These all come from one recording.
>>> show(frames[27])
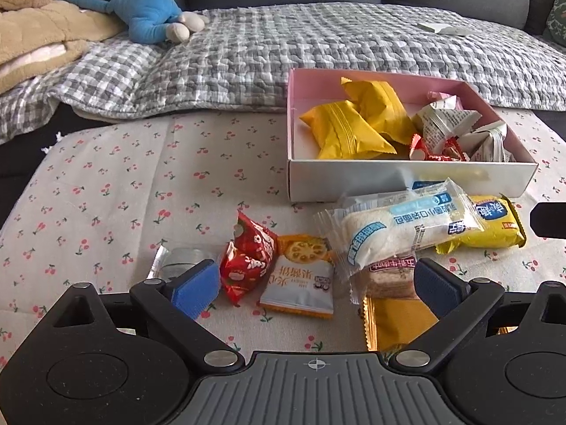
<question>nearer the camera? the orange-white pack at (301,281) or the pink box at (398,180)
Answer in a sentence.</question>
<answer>Between the orange-white pack at (301,281) and the pink box at (398,180), the one that comes first in depth is the orange-white pack.</answer>
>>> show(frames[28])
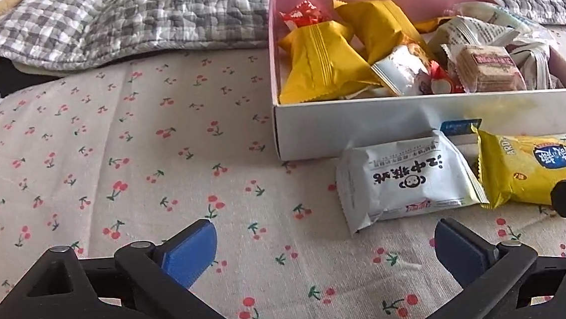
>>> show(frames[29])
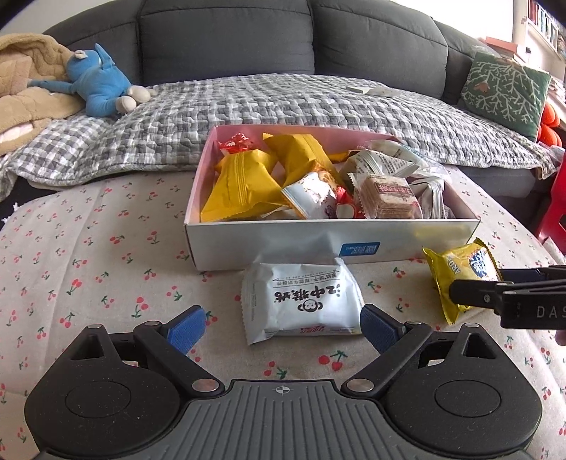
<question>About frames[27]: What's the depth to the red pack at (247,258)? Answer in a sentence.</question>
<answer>From where the picture was taken, the red pack at (247,258) is about 21.6 centimetres away.</answer>
